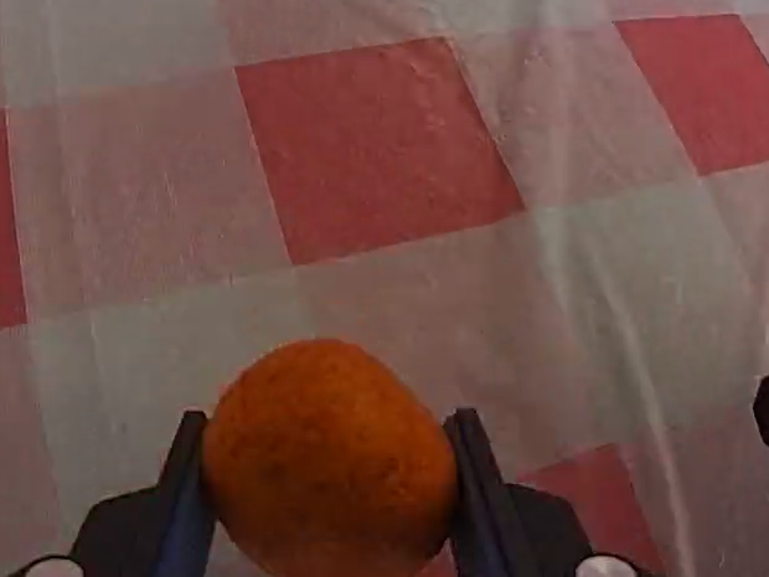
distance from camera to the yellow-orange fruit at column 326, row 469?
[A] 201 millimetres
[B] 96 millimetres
[B]
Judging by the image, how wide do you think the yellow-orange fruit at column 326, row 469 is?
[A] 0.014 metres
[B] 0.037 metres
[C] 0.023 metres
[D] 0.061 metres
[B]
